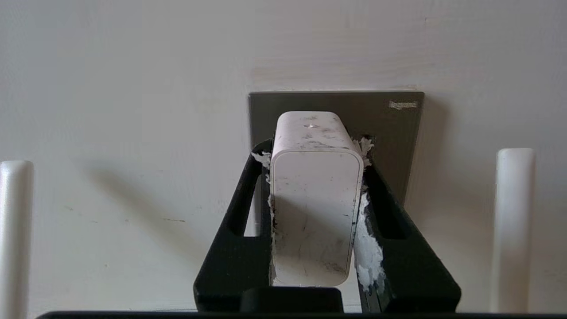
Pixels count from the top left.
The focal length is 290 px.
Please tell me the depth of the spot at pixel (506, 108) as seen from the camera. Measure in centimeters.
Around 16.3 centimeters.
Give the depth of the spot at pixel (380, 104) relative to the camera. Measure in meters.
Around 0.156 meters.
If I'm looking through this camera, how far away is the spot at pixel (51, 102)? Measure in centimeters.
Around 16.9 centimeters.
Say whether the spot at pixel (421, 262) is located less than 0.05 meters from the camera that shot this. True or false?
False.
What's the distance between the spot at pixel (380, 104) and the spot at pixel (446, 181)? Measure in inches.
Around 2.8 inches.
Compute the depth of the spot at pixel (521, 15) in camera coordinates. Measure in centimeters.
Around 14.7 centimeters.
